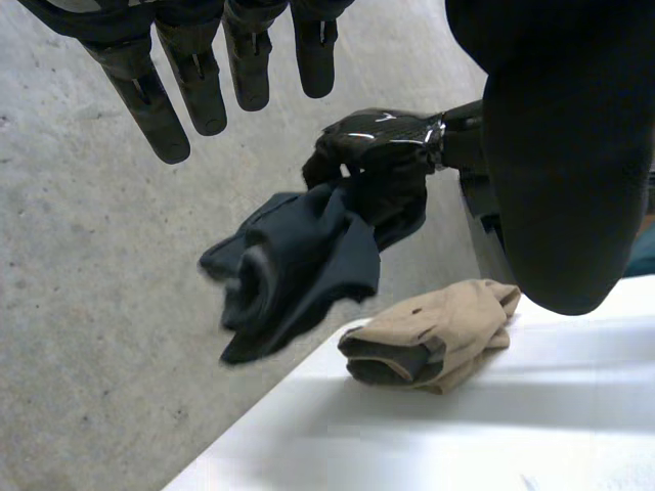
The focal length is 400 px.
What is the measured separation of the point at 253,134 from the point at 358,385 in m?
0.576

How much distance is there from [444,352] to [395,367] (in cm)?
9.2

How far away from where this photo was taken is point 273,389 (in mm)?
762

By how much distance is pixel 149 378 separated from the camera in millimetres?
615

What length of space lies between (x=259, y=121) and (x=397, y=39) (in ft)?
3.068

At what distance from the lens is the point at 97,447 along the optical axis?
54.6 cm

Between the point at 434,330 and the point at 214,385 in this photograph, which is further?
the point at 214,385

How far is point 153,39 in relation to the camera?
0.753 metres

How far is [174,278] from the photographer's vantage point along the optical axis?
26.81 inches

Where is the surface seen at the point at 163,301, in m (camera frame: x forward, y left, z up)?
(0.658, 0.271, -0.086)

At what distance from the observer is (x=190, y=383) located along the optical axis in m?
0.662

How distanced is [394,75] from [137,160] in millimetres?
1081

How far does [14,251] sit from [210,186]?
334mm

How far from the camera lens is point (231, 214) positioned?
799 millimetres

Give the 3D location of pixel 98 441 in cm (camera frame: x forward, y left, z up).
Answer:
(54.8, 31.7, -26.5)

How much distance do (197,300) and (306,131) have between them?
0.536 meters

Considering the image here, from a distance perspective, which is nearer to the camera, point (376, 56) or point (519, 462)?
point (519, 462)

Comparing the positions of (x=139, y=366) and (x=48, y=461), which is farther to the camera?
(x=139, y=366)

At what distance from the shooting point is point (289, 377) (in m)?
0.784

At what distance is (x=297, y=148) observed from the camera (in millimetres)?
984

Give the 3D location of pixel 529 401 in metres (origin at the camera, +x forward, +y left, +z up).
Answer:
(0.433, -0.218, -0.166)

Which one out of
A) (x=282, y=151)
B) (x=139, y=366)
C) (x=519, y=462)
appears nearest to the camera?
(x=519, y=462)

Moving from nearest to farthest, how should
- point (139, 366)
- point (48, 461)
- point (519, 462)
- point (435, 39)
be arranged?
1. point (519, 462)
2. point (48, 461)
3. point (139, 366)
4. point (435, 39)
